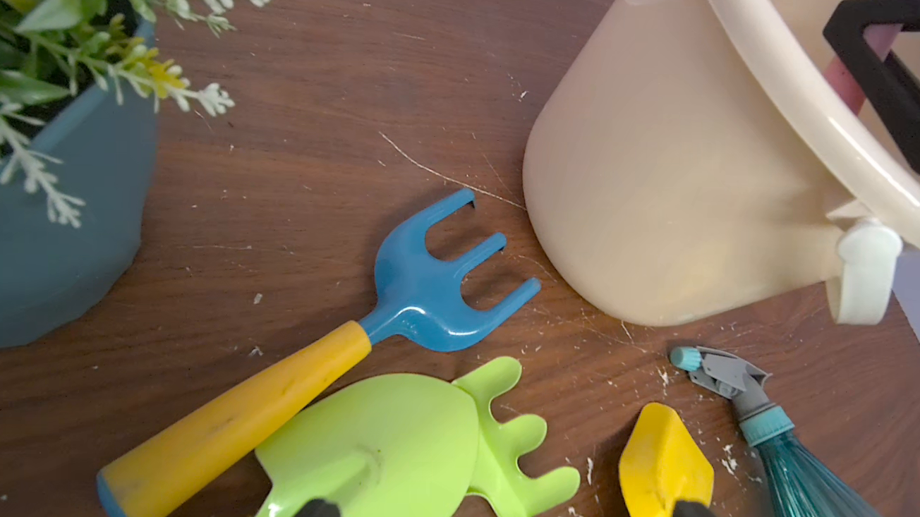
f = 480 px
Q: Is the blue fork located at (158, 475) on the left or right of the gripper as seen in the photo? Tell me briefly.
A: Confirmed: left.
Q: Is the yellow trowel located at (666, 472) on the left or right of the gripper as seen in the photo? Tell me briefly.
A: Confirmed: right.
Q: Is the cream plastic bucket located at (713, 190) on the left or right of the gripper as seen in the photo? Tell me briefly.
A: Confirmed: right.
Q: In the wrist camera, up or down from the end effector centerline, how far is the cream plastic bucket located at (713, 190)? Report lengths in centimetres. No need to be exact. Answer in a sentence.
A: Moving 1 cm up aligns it.
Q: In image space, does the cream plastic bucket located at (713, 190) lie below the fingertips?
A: No.
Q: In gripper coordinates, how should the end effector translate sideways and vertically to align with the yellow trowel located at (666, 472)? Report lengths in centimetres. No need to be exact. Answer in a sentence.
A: Move 9 cm right and 14 cm down.
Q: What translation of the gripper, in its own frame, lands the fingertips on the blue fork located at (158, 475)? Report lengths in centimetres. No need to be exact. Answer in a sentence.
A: It's 12 cm left, 6 cm down and 5 cm forward in the gripper's frame.
